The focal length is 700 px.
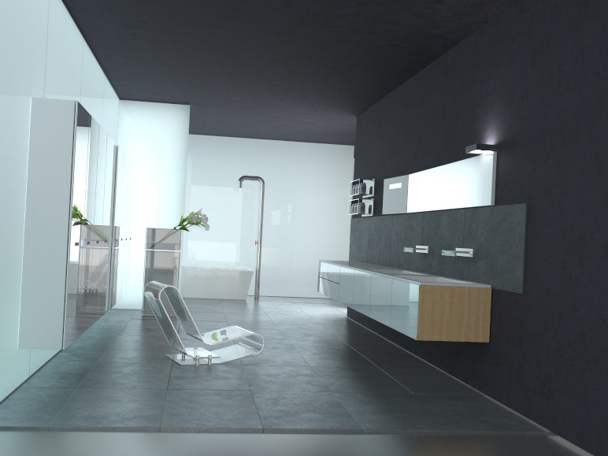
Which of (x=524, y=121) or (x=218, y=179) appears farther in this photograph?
(x=218, y=179)

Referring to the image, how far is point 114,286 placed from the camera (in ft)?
32.1

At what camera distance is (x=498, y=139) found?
6878 mm

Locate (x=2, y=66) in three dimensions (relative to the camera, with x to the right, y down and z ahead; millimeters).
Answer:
(-2260, -1211, 5229)

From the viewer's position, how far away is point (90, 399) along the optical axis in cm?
588

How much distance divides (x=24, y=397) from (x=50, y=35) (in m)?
3.42

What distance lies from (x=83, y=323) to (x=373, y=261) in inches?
213

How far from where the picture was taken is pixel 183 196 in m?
12.7

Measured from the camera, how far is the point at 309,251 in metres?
17.0

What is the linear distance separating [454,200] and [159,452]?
4554mm

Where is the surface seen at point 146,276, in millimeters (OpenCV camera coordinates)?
(-2682, 829, 11836)

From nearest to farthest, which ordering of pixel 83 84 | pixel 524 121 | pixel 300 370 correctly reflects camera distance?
pixel 524 121
pixel 300 370
pixel 83 84

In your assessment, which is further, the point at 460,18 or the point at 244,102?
the point at 244,102

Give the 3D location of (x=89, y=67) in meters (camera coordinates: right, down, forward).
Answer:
(-2.81, -2.11, 9.14)

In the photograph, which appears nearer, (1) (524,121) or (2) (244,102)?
(1) (524,121)

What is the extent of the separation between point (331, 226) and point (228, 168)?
2.88 m

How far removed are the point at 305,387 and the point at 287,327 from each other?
4451 millimetres

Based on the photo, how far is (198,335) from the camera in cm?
772

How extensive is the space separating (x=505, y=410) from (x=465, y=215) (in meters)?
2.19

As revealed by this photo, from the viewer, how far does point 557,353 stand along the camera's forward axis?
5.56m

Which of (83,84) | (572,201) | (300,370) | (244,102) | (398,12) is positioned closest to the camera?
(572,201)

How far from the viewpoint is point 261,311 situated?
1339 centimetres

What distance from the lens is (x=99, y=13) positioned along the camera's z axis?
25.0 feet
